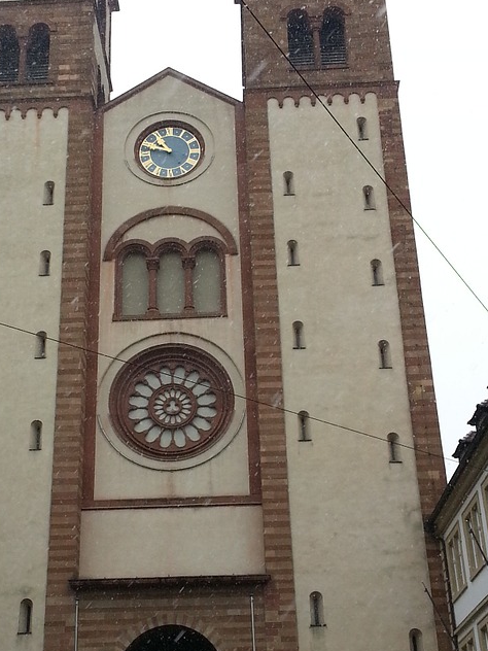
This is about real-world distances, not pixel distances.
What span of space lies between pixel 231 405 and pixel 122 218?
762 cm

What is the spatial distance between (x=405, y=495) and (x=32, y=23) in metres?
21.5

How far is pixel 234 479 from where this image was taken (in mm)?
34636

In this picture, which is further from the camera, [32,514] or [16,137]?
[16,137]

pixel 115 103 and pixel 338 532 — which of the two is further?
pixel 115 103

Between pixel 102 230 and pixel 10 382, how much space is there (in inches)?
250

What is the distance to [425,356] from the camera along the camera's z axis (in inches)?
1407

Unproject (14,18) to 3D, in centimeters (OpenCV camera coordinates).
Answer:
(-821, -1101, 4255)

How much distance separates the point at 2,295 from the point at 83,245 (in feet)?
9.81

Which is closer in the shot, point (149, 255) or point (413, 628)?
point (413, 628)

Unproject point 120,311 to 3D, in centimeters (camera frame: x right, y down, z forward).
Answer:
(-389, -44, 3755)

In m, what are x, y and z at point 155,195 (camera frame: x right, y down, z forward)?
(-2.91, -4.30, 39.35)

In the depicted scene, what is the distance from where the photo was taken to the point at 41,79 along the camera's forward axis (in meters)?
41.0

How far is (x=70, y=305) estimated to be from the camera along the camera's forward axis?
36.5m

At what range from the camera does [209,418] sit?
118 ft

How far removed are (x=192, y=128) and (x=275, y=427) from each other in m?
11.6

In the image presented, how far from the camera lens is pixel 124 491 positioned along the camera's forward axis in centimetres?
3448

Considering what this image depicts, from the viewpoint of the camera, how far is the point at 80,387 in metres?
35.2

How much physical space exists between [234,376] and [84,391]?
4.54 meters

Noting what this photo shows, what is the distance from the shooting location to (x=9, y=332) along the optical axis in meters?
36.4

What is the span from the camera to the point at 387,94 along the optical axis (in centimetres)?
4008
